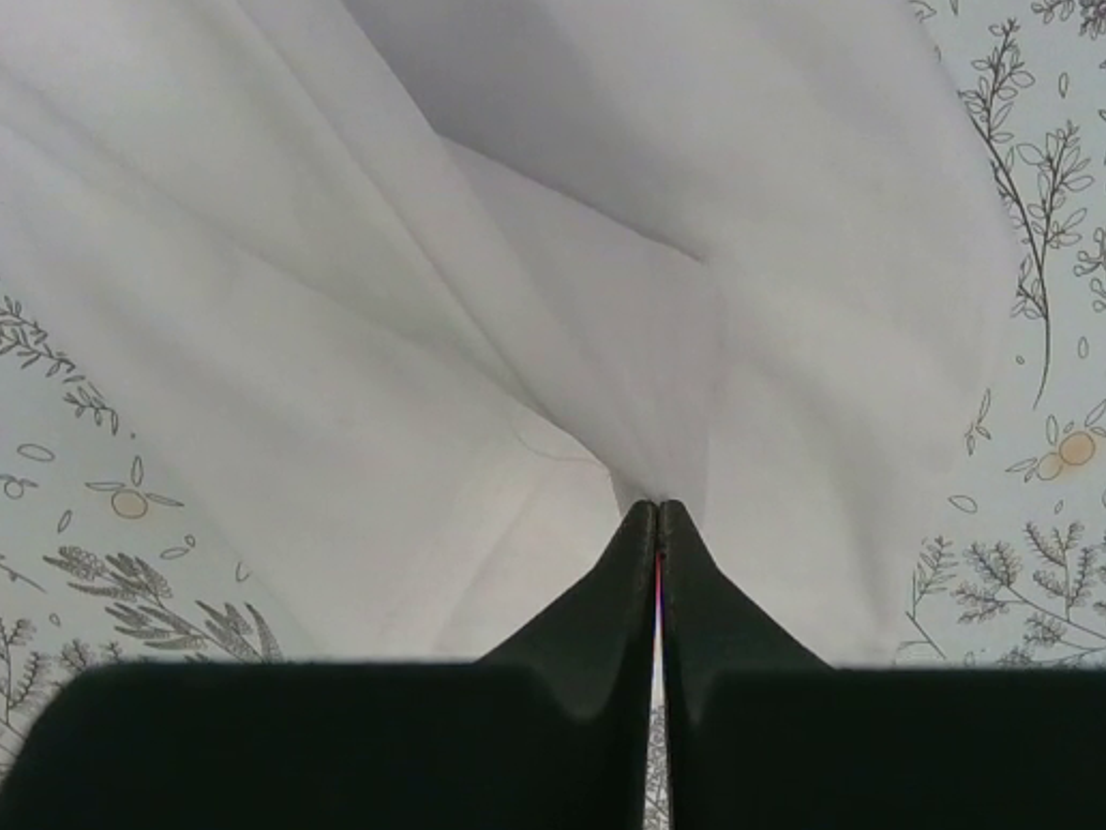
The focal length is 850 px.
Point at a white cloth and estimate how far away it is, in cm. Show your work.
Position in the image: (438, 204)
Opposite edges: (5, 273), (1012, 273)
Apparent size = 1012 - 5 = 1007 px
Physical size ~ 25.5 cm
Depth = focal length * physical size / apparent size = 850 * 25.5 / 1007 = 21.5 cm
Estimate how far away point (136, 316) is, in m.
0.204
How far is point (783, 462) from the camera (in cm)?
25.0
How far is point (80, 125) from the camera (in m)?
0.182
